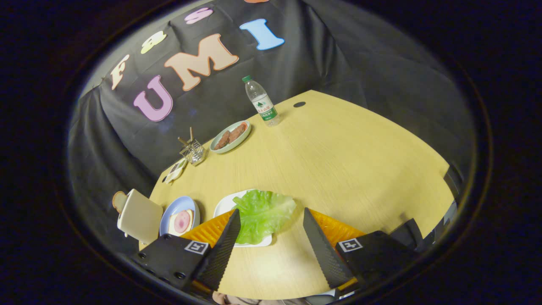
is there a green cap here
yes
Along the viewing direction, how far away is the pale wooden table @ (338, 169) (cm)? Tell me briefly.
It's about 25.1 cm away.
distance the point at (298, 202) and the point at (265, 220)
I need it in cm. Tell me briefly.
~7.0 cm
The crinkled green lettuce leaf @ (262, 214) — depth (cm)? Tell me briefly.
It's roughly 23.4 cm from the lens.
